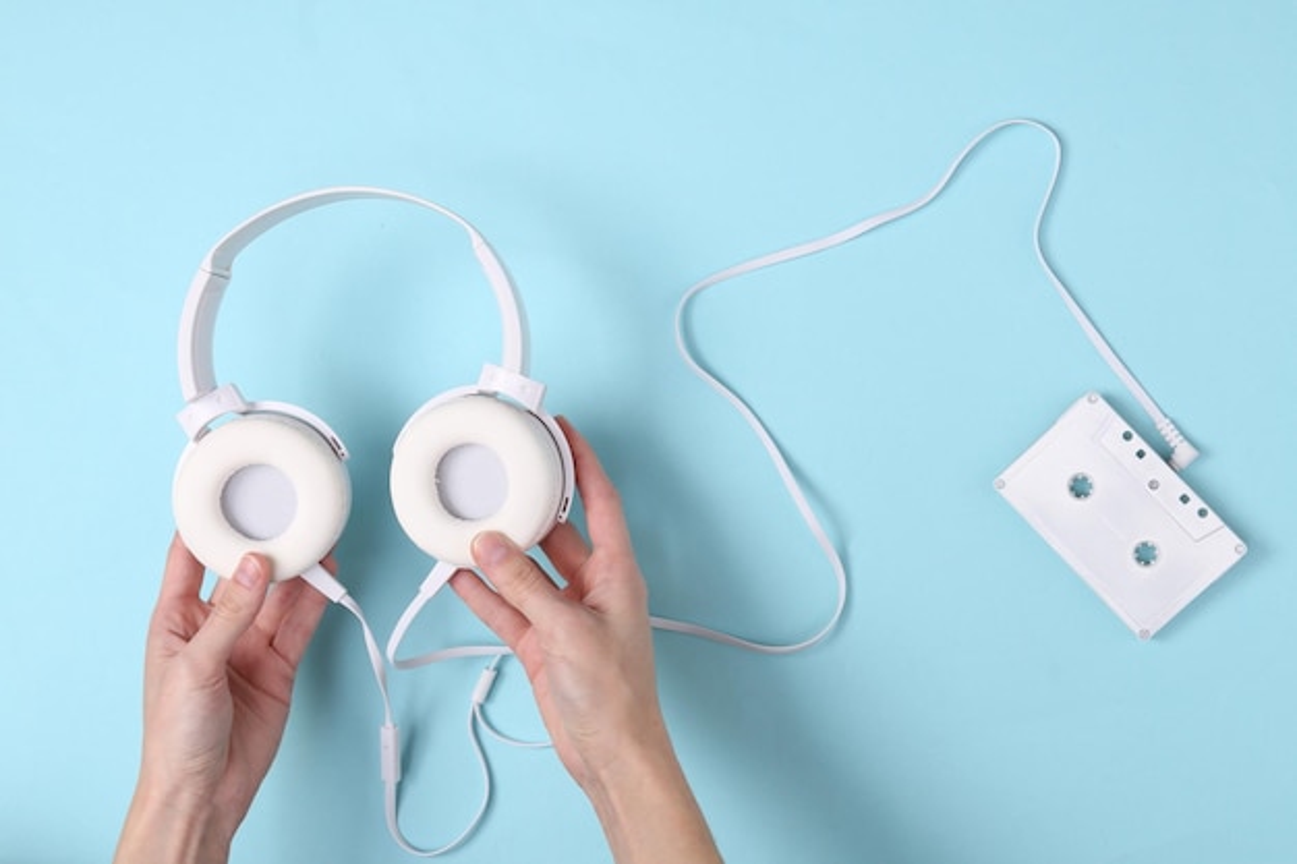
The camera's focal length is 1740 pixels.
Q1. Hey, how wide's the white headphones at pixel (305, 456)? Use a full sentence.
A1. The span of the white headphones at pixel (305, 456) from edge to edge is 165 mm.

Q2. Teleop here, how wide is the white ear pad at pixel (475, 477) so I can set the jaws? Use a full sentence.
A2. The white ear pad at pixel (475, 477) is approximately 72 mm in width.

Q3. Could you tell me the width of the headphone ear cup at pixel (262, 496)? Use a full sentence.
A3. The span of the headphone ear cup at pixel (262, 496) from edge to edge is 74 mm.

